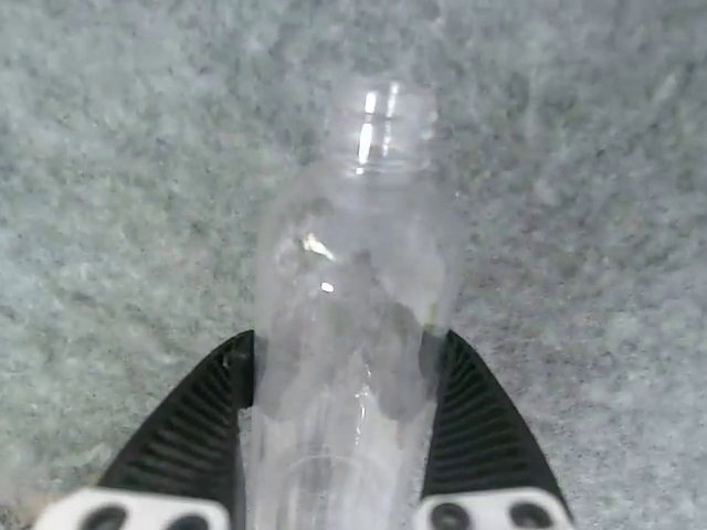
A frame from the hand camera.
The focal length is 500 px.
What is the depth value of the point at (584,61)?
Options: 0.036 meters | 0.064 meters | 0.114 meters
=> 0.114 meters
Depth of the point at (551,140) from the viewer?
Options: 0.058 meters | 0.040 meters | 0.084 meters | 0.121 meters
=> 0.121 meters
Taking depth into account, what's the distance between the point at (23,80) and the point at (308,232)?
Options: 0.014 meters | 0.025 meters | 0.044 meters | 0.080 meters
=> 0.080 meters
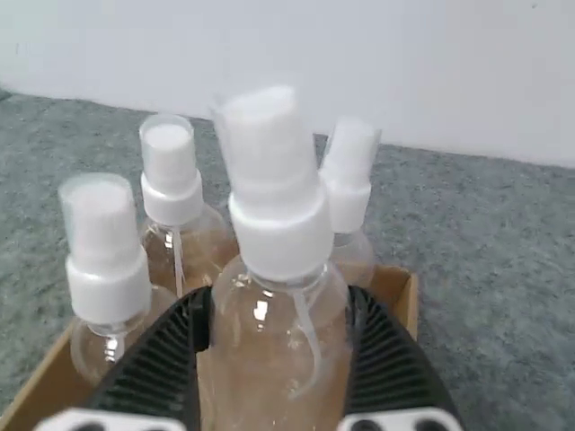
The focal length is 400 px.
What is the depth value of the point at (507,212)?
Options: 0.650 meters | 0.316 meters | 0.153 meters
=> 0.316 meters
Depth of the point at (118,142) from the viewer?
Options: 0.387 meters | 0.588 meters
=> 0.387 meters
Taking depth into account, what's the distance between the point at (409,346) and the point at (118,142)?
Options: 0.627 meters | 1.843 meters | 1.075 meters | 0.365 meters
=> 0.365 meters
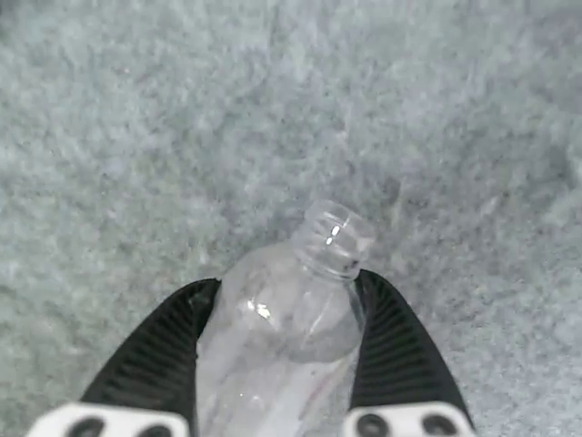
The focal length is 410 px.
What is the depth value of the point at (539,17)?
Options: 0.117 meters | 0.049 meters | 0.075 meters
=> 0.117 meters
Depth of the point at (73,38) from the viewer?
Options: 0.313 meters | 0.113 meters | 0.188 meters | 0.519 meters
=> 0.113 meters
Taking depth into account, what's the distance between the point at (171,261) and the point at (539,17)?
Options: 0.134 meters | 0.272 meters
=> 0.134 meters
